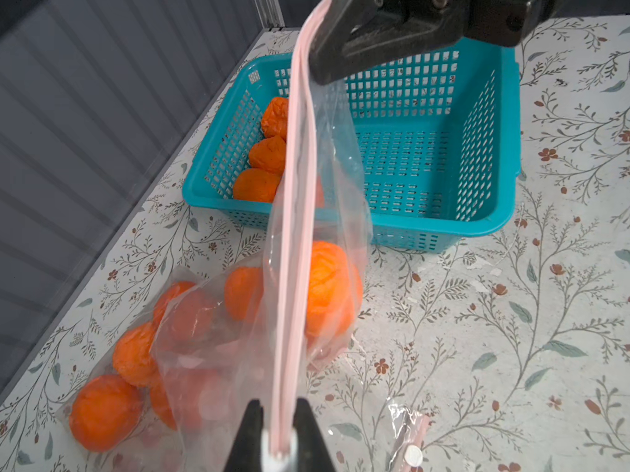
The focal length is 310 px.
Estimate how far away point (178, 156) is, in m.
0.608
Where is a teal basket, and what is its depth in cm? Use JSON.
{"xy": [434, 105], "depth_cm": 43.0}
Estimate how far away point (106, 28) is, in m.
0.490
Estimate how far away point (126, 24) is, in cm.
51.3
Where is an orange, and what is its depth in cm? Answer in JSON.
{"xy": [108, 405], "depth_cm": 33.3}
